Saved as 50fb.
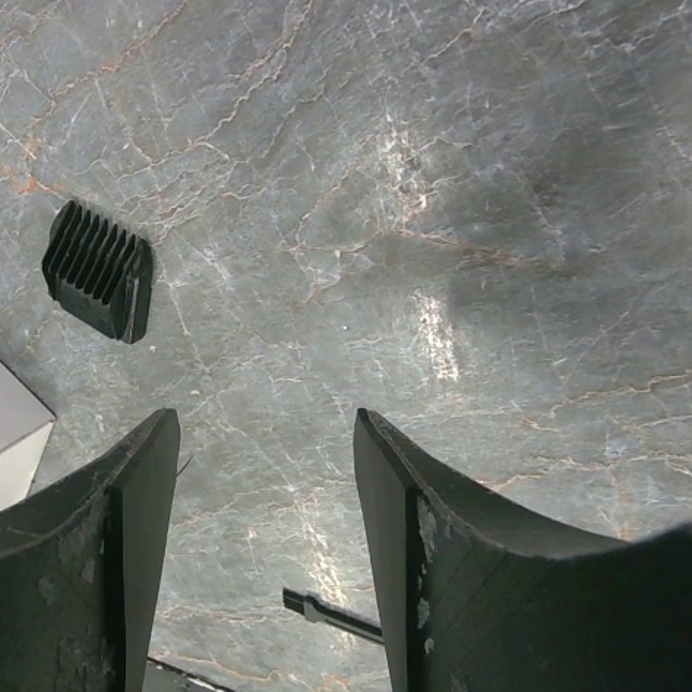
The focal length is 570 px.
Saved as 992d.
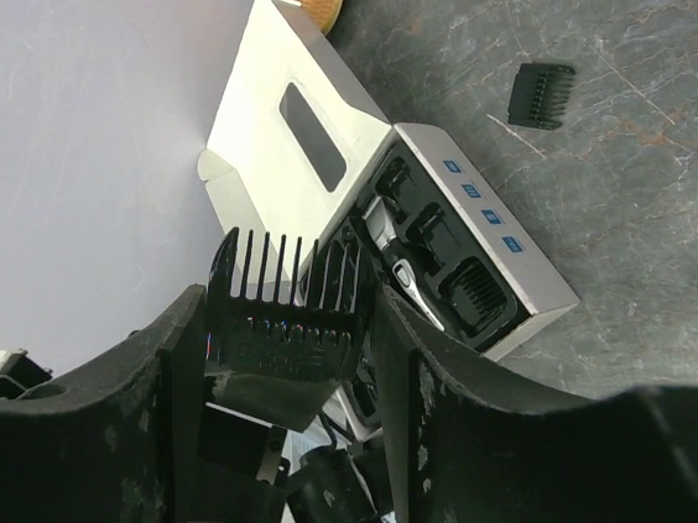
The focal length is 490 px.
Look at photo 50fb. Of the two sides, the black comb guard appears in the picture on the left.
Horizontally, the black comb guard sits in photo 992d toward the right.
